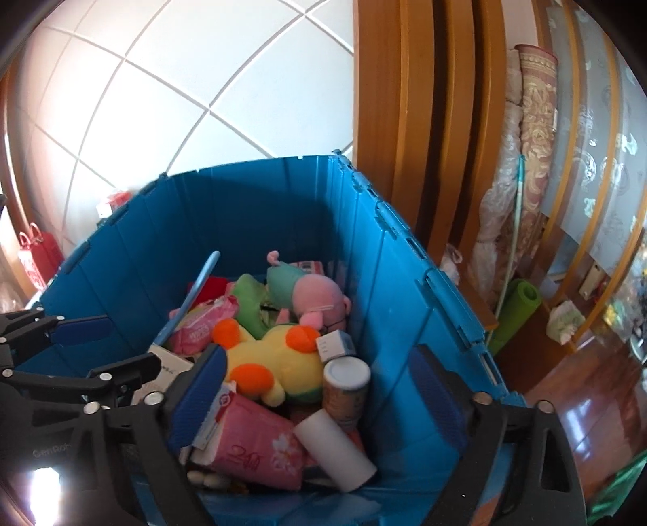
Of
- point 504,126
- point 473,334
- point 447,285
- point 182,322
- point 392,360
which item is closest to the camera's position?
point 473,334

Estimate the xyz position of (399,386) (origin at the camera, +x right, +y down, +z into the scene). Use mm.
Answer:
(69, 93, 190)

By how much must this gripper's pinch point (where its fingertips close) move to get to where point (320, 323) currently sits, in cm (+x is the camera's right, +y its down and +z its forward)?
(0.1, 2.7, 20.1)

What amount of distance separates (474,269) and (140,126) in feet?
4.326

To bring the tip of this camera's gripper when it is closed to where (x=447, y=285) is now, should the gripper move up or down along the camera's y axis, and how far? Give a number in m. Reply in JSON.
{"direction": "up", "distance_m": 0.030}

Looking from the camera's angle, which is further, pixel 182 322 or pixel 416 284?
pixel 182 322

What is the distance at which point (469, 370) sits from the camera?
0.108 meters

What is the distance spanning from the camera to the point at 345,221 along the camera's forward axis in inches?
14.91

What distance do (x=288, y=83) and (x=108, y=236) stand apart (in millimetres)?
613

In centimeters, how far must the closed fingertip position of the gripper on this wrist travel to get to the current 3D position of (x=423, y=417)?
9.9

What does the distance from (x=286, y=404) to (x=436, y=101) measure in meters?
0.775

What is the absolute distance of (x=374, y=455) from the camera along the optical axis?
0.746ft

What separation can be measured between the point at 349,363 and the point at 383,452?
0.360 feet

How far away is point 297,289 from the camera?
0.381 meters

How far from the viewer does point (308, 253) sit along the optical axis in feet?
1.984

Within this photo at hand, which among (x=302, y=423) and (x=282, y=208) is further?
(x=282, y=208)

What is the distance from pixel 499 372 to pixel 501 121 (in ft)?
2.729

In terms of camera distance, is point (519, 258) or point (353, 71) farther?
point (519, 258)

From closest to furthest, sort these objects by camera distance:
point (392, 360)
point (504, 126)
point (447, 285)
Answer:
1. point (447, 285)
2. point (392, 360)
3. point (504, 126)

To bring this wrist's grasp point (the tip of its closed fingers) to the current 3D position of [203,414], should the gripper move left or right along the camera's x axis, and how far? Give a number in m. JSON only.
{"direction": "left", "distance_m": 0.046}

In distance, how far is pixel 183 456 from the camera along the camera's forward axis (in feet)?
0.559

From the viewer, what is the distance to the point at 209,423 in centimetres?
18.4

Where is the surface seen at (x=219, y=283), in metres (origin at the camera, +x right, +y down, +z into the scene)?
(-0.203, 0.016, 0.481)

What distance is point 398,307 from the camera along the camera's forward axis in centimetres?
19.8

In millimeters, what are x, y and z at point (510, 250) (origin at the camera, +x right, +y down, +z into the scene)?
(768, -103, 781)

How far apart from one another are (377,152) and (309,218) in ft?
0.933

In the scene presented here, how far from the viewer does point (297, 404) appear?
27.8 centimetres
